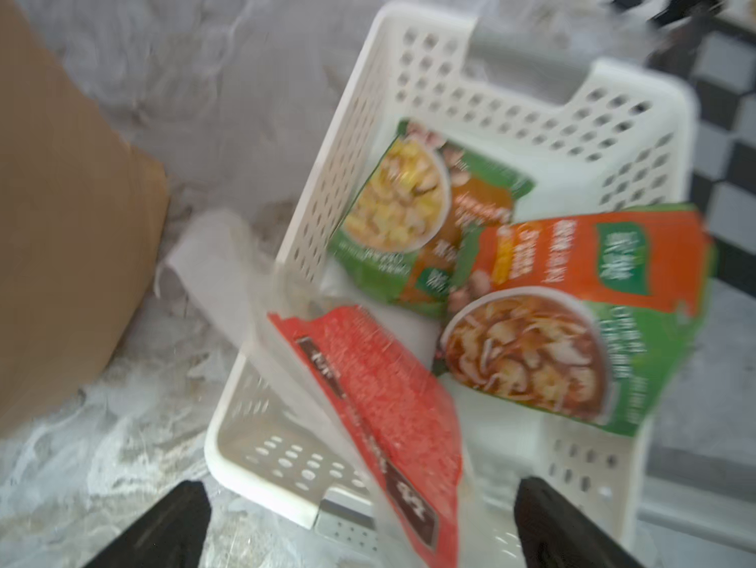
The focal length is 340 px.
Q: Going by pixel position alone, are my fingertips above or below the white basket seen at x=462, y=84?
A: below
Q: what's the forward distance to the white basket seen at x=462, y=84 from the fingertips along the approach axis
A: 23.8 cm
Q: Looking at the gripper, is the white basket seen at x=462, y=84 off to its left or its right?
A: right
